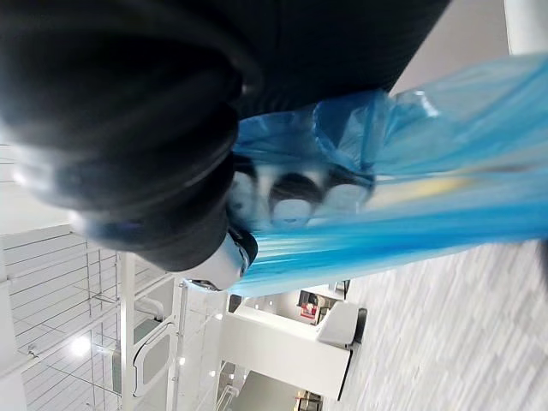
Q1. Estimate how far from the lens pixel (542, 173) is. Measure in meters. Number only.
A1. 0.086

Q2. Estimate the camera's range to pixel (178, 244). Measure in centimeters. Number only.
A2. 6.9

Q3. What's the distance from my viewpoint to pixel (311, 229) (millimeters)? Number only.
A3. 113

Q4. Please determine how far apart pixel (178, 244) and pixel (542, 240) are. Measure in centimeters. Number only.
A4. 20.3

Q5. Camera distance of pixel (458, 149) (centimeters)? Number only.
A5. 8.9

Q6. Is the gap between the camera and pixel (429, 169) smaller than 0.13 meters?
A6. yes

